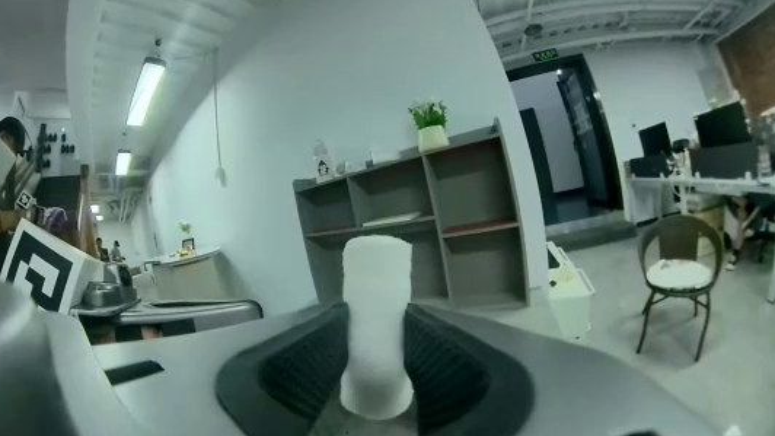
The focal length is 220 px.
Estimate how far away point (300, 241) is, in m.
1.16
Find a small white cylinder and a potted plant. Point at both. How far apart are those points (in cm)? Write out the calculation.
Small white cylinder: at (378, 263), depth ≈ 10.3 cm
Potted plant: at (429, 114), depth ≈ 67.3 cm
Offset across the image ≈ 35.7 cm
Depth offset = 67.3 - 10.3 = 57.0 cm
Straight-line distance = √(offset across the image² + depth offset²) = √(35.7² + 57.0²) = 67.3 cm
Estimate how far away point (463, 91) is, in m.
0.72
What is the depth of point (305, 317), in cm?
8.6
